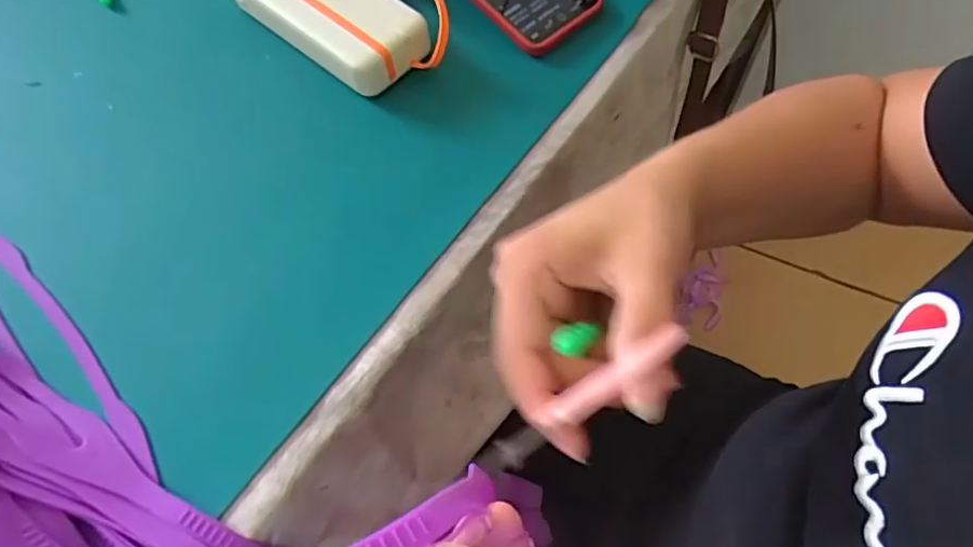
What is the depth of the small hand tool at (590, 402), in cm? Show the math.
Edge pixels: (482, 466), (677, 324)
Physical span across the line of sight ≈ 8.5 cm
Apparent span = sqrt((677 - 482)^2 + (466 - 324)^2) = 241 px
Focal length ≈ 640 px
Depth = focal length * physical span / apparent span = 640 * 8.5 / 241 = 22.6 cm
